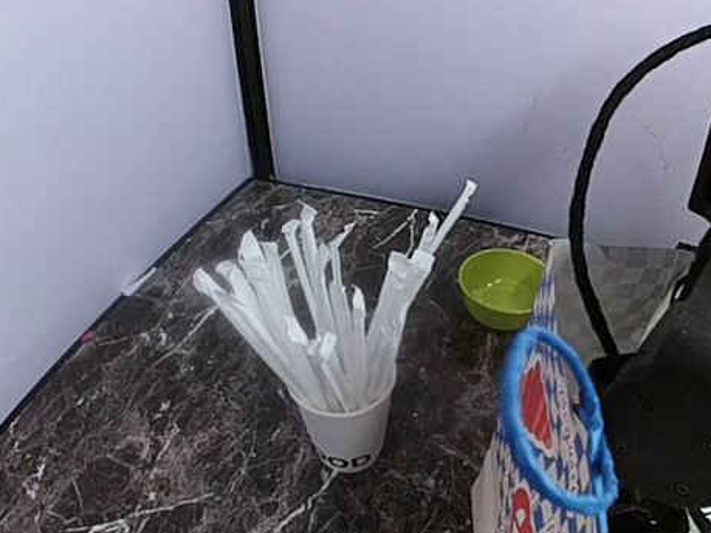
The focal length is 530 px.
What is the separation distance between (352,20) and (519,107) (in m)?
0.280

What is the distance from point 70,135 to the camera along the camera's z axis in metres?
0.571

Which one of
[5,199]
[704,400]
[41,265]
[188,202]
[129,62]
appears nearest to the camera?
[704,400]

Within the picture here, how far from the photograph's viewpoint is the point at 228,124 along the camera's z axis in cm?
85.9

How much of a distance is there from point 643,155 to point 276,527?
665 mm

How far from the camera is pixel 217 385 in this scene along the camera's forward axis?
0.553 m

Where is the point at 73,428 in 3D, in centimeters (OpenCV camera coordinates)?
(-31.2, 17.1, 50.9)

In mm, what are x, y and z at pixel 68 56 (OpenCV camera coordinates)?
(-339, -253, 537)

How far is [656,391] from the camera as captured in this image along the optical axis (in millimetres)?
138

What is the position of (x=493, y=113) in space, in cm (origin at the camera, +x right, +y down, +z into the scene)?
(19.9, -22.5, 74.0)

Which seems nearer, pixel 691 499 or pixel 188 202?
pixel 691 499

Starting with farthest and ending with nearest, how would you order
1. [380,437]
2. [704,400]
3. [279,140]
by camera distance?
[279,140] → [380,437] → [704,400]

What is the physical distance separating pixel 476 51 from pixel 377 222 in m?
0.288

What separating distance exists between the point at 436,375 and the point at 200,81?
1.846ft

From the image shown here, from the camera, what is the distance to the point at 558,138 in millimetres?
716

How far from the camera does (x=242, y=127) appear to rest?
89.8 centimetres

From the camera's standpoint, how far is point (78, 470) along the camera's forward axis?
46.8cm

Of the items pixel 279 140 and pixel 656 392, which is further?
pixel 279 140

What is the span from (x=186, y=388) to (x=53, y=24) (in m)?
0.446

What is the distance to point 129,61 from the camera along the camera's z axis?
24.72 inches

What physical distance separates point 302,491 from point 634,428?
1.187 feet

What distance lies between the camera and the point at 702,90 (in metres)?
0.578

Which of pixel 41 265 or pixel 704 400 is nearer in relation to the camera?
pixel 704 400
